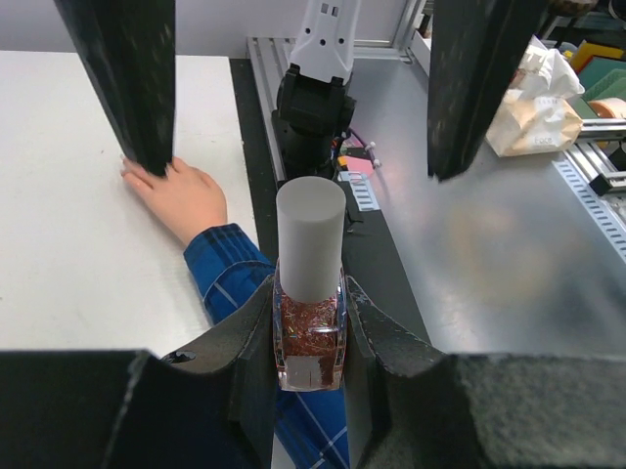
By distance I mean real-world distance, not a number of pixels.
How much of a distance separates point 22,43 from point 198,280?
0.548 metres

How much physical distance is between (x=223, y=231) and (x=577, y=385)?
1.252ft

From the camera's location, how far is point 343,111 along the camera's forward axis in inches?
16.77

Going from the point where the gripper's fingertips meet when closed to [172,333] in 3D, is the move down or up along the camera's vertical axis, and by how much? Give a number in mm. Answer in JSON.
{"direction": "down", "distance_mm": 76}

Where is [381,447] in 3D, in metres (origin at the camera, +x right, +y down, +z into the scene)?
(0.011, 0.035, 0.065)

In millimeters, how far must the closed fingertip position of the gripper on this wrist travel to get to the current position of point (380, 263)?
323

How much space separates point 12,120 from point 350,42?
0.446m

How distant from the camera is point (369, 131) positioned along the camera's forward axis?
0.598m

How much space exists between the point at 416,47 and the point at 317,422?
0.694 meters

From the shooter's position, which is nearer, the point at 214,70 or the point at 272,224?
the point at 272,224

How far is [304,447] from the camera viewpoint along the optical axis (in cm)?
30.3

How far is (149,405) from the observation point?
0.038 metres

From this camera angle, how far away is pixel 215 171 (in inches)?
19.89

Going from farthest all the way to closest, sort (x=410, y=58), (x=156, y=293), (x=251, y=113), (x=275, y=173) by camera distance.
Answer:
(x=410, y=58), (x=251, y=113), (x=275, y=173), (x=156, y=293)

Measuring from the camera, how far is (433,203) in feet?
1.759

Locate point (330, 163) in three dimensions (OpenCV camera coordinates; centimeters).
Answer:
(2.0, -10.3, 51.6)

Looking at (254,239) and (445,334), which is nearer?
(445,334)

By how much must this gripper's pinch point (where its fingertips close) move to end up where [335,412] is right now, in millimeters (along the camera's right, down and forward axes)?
(18, 123, 160)

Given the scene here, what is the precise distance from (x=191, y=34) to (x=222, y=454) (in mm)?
744

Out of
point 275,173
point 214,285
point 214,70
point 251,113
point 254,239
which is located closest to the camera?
point 214,285

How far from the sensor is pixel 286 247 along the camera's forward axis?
95 mm

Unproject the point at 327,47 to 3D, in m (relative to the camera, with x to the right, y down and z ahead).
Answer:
(0.012, -0.192, 0.379)

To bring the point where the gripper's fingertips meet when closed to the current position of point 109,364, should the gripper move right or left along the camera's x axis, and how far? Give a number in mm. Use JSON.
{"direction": "left", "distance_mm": 17}

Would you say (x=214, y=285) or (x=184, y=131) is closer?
(x=214, y=285)

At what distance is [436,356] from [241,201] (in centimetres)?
43.1

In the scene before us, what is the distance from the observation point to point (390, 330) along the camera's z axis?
0.307ft

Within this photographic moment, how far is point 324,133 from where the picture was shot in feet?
1.444
